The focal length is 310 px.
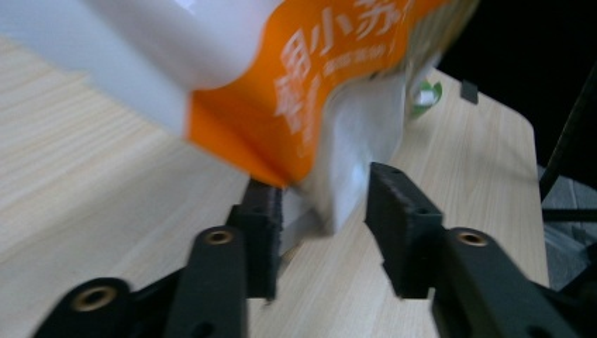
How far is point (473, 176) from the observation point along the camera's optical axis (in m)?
0.265

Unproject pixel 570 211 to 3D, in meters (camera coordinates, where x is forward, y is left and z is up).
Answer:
(1.092, -0.980, -0.154)

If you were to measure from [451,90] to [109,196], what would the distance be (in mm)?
361

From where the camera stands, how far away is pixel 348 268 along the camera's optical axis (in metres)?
0.178

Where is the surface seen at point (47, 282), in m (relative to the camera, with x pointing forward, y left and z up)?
(0.134, 0.111, -0.050)

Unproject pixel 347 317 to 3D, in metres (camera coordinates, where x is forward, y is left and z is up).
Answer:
(0.160, -0.025, -0.078)

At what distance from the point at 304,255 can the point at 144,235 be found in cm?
8.7

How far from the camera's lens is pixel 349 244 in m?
0.188

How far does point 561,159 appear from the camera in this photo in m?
0.268

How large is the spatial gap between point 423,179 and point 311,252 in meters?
0.121

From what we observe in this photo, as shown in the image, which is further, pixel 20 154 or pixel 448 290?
pixel 20 154

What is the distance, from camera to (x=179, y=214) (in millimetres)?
170

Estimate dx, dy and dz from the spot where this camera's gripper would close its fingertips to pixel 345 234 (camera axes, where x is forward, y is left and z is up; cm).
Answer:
(7.9, -2.0, -3.4)

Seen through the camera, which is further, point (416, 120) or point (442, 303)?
point (416, 120)

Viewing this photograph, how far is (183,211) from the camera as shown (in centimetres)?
17.2

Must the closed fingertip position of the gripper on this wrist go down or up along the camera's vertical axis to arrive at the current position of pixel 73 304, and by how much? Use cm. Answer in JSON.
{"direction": "down", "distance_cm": 1.6}

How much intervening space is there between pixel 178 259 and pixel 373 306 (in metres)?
0.107

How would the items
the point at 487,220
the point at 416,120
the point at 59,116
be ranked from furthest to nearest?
the point at 416,120 → the point at 487,220 → the point at 59,116

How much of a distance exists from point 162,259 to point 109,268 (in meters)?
0.023

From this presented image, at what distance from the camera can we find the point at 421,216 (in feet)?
0.246

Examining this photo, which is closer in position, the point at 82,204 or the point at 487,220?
the point at 82,204

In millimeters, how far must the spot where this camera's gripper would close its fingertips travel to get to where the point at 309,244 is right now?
77

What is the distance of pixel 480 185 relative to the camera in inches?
10.30

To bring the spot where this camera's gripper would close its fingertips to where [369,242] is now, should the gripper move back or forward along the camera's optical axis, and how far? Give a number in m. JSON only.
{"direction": "forward", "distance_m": 0.080}

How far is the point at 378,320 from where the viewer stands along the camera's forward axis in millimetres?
163

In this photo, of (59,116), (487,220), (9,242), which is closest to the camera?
(9,242)

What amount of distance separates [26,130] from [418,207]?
0.217m
